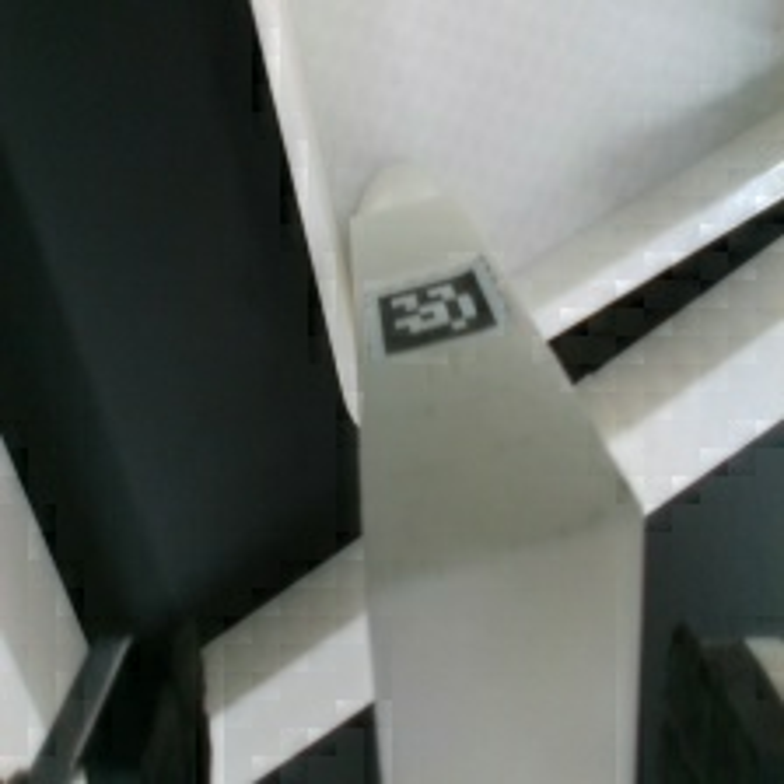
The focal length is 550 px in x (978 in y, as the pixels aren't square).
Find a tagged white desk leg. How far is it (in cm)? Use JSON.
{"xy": [505, 540], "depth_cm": 5.9}
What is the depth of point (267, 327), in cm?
19.7
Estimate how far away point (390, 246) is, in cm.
13.3
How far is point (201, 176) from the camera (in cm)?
18.5
